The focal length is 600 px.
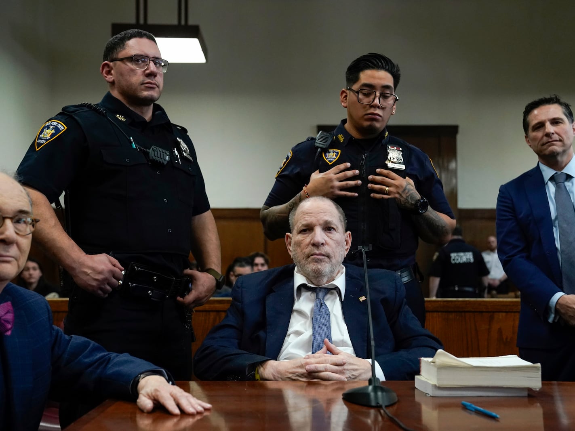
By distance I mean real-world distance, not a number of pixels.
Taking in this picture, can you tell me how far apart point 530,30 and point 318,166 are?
7315mm

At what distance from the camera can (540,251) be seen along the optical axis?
8.57 feet

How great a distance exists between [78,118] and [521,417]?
1.81 meters

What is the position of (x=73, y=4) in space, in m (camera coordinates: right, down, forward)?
(-3.12, -3.07, 8.78)

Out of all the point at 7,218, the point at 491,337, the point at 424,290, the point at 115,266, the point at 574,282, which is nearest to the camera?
the point at 7,218

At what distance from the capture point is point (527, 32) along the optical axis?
343 inches

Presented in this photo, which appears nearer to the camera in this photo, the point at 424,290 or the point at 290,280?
the point at 290,280

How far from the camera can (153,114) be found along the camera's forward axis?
249 cm

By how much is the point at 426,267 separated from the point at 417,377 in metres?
6.92

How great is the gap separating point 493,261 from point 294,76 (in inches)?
153

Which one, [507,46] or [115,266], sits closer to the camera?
[115,266]

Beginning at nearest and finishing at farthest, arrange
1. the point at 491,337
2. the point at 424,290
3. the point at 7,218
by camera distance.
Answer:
the point at 7,218 < the point at 491,337 < the point at 424,290

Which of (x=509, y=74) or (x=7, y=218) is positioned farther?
(x=509, y=74)

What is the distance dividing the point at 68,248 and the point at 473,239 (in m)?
7.27

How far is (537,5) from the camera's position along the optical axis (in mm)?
8691

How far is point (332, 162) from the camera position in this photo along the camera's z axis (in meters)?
2.66

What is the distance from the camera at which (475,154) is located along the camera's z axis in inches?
341

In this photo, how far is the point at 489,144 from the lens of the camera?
8.65m

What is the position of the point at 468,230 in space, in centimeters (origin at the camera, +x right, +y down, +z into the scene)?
(259, 21, 852)

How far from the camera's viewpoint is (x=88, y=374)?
157 cm

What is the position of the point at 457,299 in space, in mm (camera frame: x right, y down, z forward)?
(987, 485, 3459)

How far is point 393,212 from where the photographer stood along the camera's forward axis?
2555mm

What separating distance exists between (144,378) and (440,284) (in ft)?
18.8
